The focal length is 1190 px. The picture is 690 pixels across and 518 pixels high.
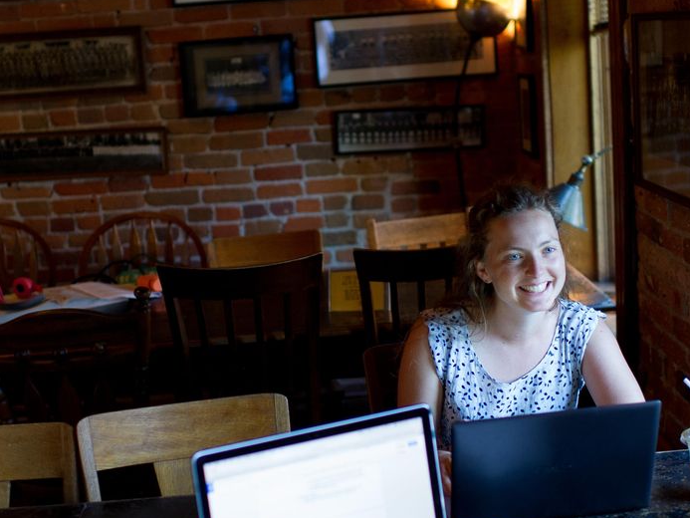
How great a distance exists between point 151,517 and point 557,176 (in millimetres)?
2862

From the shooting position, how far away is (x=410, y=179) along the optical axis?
17.1 feet

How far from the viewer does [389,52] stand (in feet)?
16.7

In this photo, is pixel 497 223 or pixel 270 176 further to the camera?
pixel 270 176

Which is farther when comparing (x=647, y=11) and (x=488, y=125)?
(x=488, y=125)

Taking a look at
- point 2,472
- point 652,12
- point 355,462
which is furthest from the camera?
point 652,12

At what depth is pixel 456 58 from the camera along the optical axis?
510 centimetres

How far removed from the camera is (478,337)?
2.39 meters

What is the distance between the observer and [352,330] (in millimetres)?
3396

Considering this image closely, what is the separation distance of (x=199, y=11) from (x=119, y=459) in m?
3.15

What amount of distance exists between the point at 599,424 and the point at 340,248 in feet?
11.5

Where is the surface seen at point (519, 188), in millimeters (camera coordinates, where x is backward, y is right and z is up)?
(-2395, 347, 140)

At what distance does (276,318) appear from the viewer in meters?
3.51

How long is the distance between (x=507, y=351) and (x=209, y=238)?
2.97m

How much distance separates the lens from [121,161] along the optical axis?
5112mm

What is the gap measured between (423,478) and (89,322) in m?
1.62

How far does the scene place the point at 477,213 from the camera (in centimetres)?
243

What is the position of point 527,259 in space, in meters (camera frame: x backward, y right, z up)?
(-2.31, 0.35, 0.00)

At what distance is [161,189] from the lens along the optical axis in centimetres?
514

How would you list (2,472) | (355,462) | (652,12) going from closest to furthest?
(355,462) < (2,472) < (652,12)

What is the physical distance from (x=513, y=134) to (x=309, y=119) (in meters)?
0.89

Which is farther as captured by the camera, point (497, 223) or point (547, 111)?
point (547, 111)

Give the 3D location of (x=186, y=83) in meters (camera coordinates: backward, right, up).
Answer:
(-5.06, -0.67, 0.74)
